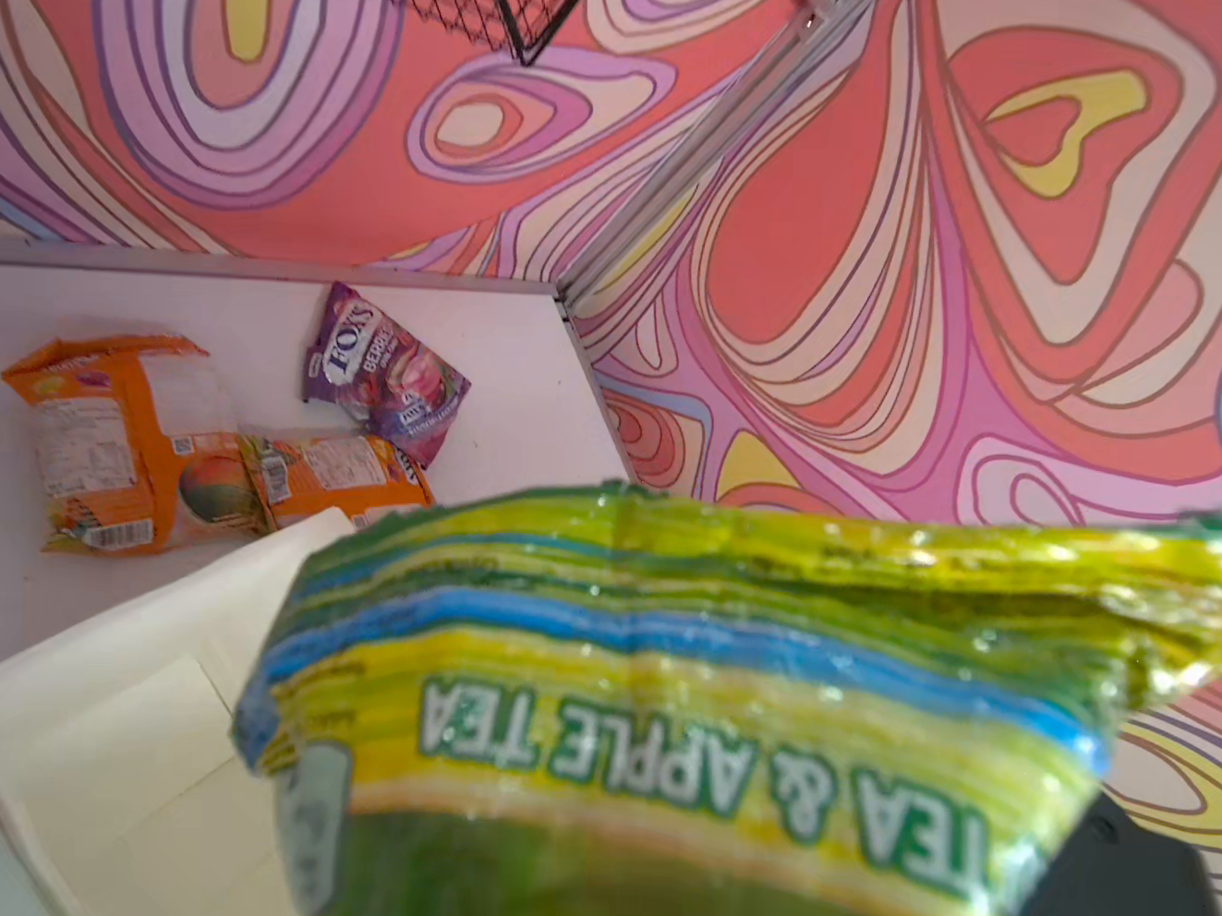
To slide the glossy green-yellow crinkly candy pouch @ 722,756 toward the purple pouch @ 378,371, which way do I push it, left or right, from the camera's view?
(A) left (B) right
(A) left

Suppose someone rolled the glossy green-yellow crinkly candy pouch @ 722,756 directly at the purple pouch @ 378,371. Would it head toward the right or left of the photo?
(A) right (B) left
(B) left

